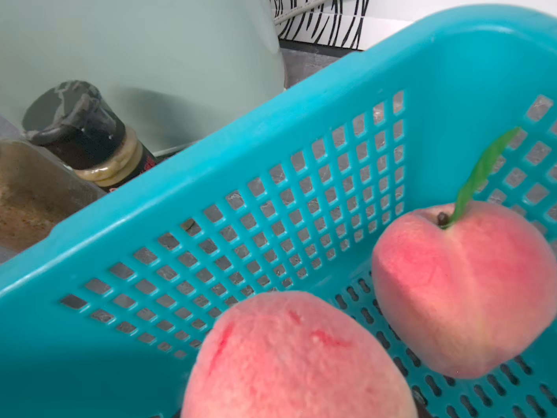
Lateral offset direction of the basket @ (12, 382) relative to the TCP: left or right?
Left.
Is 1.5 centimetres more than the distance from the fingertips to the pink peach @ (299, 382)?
No.
